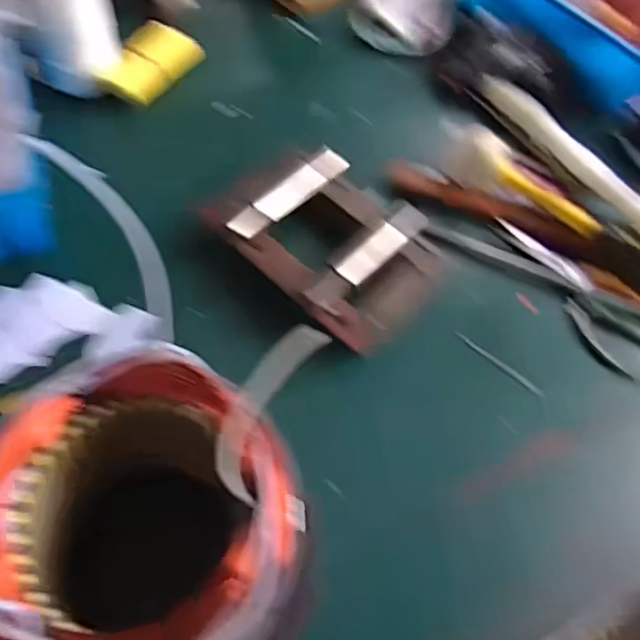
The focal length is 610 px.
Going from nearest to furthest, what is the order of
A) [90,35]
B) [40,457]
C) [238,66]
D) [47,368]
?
[40,457], [47,368], [90,35], [238,66]

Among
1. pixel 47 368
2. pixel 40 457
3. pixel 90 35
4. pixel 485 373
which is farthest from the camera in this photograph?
pixel 90 35

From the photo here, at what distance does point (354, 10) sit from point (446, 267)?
0.377 m

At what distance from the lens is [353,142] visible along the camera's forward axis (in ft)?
2.463

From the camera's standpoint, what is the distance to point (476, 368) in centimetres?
53.4

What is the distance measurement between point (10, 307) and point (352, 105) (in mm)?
482

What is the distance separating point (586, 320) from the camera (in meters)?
0.564

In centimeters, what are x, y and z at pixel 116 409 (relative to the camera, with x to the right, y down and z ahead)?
(-10.6, 4.6, 31.7)

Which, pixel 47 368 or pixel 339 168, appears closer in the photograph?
pixel 47 368

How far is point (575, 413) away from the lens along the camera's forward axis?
52.4 centimetres

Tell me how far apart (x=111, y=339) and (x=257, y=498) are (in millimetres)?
273

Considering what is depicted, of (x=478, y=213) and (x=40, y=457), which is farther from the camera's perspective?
(x=478, y=213)

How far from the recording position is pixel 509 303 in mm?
565

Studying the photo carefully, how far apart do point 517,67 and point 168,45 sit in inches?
15.87

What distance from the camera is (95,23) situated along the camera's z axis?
22.97 inches

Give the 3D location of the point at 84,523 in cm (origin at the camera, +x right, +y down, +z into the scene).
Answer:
(-16.1, 13.6, 42.0)

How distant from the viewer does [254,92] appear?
768mm

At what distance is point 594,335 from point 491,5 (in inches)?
17.91

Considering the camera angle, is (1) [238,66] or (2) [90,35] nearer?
(2) [90,35]

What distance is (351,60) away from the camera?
2.448 feet

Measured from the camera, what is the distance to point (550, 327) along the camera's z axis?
1.843ft

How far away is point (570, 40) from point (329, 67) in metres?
0.289

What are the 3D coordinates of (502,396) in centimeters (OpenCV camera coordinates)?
(14.9, 6.1, 52.5)
